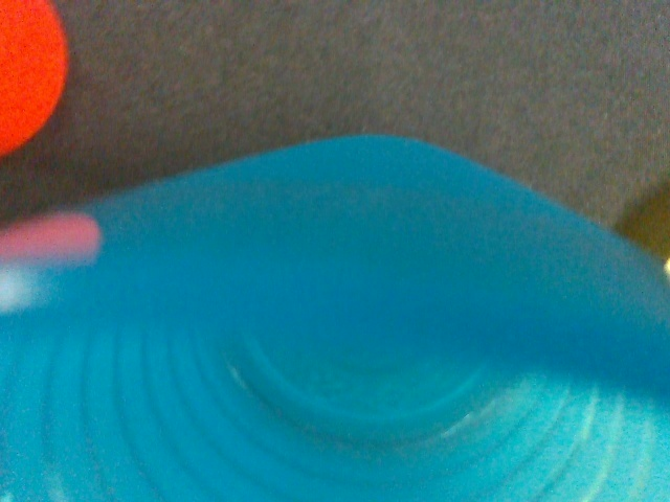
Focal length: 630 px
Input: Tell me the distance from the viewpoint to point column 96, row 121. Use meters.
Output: Approximately 0.180 m
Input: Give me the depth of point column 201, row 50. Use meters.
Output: Approximately 0.179 m
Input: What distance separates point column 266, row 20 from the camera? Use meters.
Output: Approximately 0.178 m
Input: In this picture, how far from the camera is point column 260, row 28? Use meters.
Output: Approximately 0.179 m
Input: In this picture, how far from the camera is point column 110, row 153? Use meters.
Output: Approximately 0.180 m
